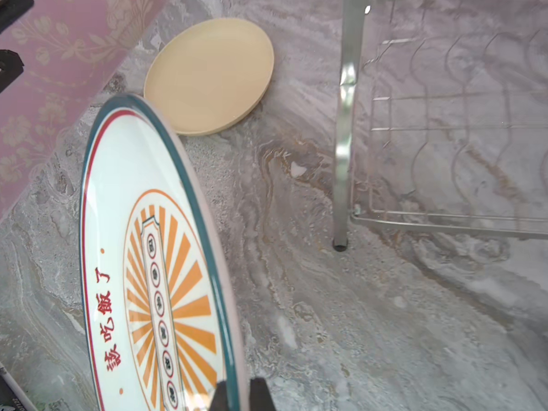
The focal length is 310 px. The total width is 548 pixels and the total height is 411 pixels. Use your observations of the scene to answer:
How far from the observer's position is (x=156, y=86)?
0.468 m

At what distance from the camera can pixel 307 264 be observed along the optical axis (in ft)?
1.127

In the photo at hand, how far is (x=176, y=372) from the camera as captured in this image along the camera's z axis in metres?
0.140

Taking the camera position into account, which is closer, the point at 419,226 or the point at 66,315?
the point at 419,226

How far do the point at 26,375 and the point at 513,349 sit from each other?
1.717ft

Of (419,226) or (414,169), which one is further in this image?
(414,169)

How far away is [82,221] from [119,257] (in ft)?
0.134

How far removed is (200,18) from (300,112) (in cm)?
27.4

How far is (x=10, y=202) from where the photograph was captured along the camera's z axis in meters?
0.510

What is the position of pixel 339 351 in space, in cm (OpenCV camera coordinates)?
(6.2, 13.5, 30.5)

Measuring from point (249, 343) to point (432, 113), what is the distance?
0.325 metres

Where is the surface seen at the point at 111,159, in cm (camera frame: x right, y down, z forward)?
(-8.8, -2.3, 15.9)

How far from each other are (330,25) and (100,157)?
1.384 ft

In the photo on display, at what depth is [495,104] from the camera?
15.13 inches

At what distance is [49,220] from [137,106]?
426 mm

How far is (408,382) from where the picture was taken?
0.288 meters

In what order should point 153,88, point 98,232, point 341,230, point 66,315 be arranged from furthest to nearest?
1. point 153,88
2. point 66,315
3. point 341,230
4. point 98,232

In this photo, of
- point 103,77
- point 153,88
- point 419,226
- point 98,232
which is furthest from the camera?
point 103,77

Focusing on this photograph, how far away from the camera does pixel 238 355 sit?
0.238 feet

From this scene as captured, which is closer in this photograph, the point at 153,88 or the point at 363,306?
the point at 363,306

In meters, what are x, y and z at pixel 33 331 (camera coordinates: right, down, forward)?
(-0.315, 0.154, 0.361)

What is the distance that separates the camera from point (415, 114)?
0.395 m

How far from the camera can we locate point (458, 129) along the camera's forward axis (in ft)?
1.244
